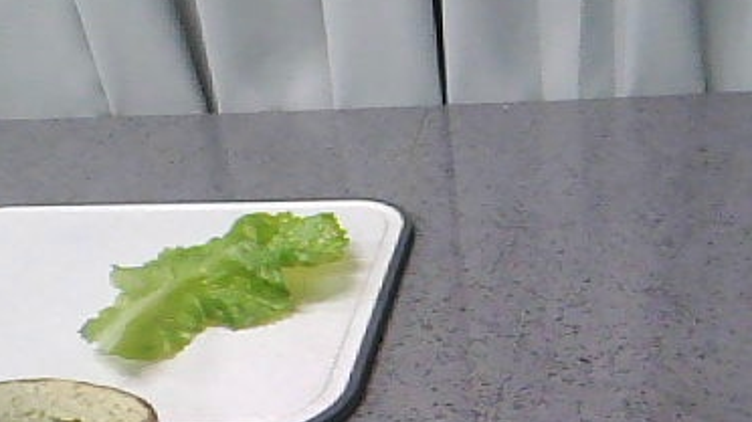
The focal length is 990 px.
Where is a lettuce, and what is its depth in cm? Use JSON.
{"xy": [223, 281], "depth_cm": 53.1}
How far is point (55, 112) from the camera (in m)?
0.841
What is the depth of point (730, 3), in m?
0.733
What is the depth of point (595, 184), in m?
0.641
